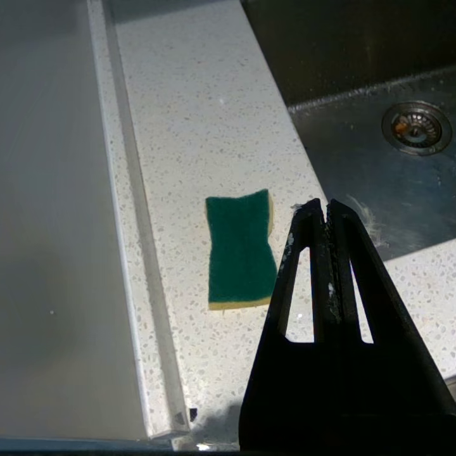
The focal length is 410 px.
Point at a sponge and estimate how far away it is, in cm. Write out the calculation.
Position in the image: (240, 247)
Edges: (210, 250), (271, 248)
Span in the image = √((271 − 210)² + (250 − 248)²) = 61 px
True span ≈ 5.1 cm
Distance = focal length × true span ÷ span in the image = 410 × 5.1 ÷ 61 = 34.3 cm
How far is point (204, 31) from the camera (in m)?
0.48
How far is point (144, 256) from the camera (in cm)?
30.8
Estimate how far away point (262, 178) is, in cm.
38.0
